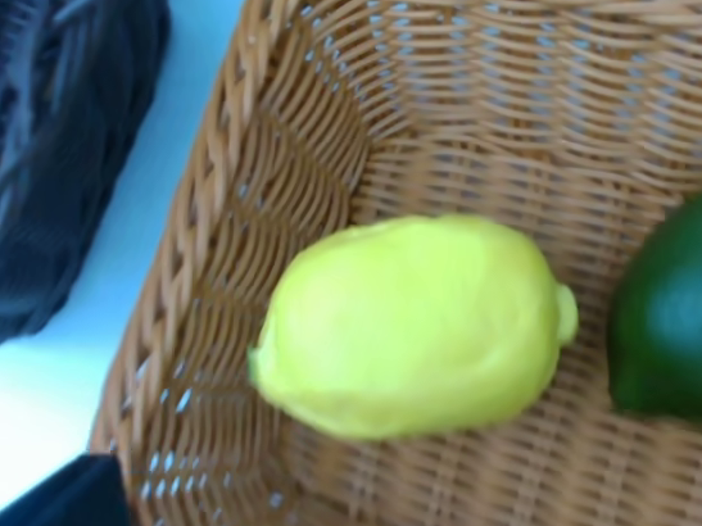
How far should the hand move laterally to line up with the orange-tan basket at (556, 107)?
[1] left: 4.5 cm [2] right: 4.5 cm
2

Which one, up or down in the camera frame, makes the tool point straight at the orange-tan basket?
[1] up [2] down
1

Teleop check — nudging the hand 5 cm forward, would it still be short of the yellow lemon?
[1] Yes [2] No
1

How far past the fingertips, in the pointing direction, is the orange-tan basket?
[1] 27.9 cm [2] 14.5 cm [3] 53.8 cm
2

